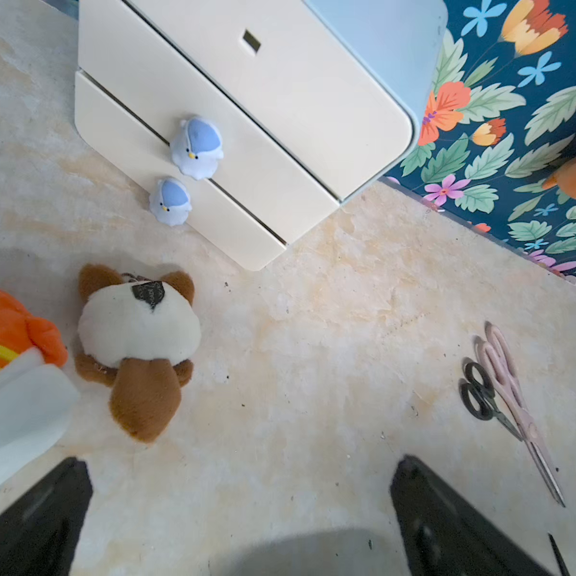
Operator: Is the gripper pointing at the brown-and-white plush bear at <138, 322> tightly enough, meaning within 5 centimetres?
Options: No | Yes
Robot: No
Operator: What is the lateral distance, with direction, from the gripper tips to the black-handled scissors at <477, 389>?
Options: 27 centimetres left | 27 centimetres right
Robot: 27 centimetres right
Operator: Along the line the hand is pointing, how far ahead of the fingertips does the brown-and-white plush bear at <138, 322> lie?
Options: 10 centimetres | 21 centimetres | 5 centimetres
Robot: 10 centimetres
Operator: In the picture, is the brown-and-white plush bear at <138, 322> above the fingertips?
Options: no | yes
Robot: yes
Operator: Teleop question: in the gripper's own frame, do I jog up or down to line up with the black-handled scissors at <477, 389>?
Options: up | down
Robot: down
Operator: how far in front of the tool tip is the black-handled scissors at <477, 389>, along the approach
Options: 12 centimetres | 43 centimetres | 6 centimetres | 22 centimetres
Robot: 22 centimetres
